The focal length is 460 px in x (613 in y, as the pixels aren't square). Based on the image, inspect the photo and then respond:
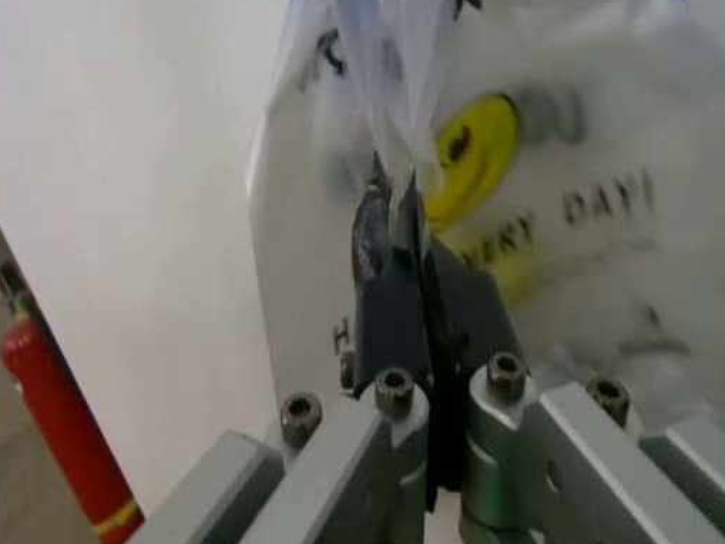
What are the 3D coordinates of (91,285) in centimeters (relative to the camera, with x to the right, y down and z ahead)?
(-41.2, 1.5, 70.8)

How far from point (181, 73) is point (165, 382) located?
1.234 feet

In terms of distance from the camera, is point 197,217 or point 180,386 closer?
point 197,217

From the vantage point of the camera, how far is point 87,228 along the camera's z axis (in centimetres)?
66.2

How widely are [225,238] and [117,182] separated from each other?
0.172 metres

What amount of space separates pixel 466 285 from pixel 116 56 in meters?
0.543

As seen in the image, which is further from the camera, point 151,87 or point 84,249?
point 84,249

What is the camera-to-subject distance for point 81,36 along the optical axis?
0.536 meters

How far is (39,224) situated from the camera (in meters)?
0.712

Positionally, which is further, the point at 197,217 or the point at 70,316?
the point at 70,316

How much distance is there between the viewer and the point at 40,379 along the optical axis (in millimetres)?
829

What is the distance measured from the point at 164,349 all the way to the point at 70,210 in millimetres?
200

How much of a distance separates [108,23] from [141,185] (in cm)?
14.4

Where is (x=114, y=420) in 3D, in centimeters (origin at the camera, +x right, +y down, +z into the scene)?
(-43.7, 19.6, 82.5)

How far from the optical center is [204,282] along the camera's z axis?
594 mm

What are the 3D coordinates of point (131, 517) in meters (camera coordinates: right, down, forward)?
(-0.461, 0.368, 0.937)

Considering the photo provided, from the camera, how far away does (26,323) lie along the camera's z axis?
0.820 meters

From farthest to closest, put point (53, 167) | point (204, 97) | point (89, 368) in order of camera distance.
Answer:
point (89, 368) → point (53, 167) → point (204, 97)

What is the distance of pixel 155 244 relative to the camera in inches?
23.97

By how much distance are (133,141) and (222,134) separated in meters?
0.143

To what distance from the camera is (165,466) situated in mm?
804

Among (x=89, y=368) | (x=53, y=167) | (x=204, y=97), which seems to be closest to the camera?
(x=204, y=97)

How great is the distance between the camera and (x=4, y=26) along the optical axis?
0.587m
